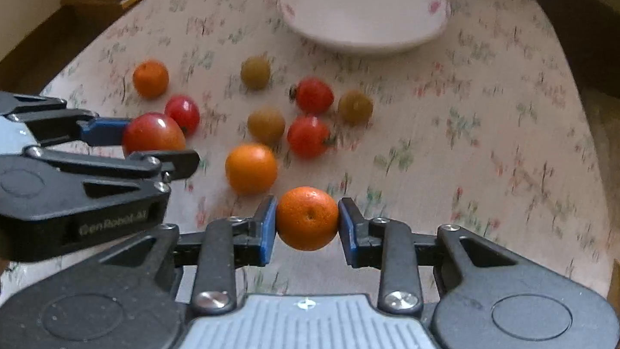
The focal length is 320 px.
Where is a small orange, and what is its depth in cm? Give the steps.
Pixel: (307, 217)
Endpoints: (307, 186), (307, 251)
Span in pixels = 251 - 186 = 65 px
Physical span ~ 2.8 cm
Depth = focal length * physical span / span in pixels = 320 * 2.8 / 65 = 13.8 cm
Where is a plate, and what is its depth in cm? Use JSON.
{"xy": [363, 16], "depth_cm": 33.6}
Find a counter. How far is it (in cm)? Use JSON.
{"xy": [497, 111], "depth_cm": 24.2}
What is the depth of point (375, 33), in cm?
31.6
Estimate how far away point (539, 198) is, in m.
0.186
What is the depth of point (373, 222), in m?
0.105
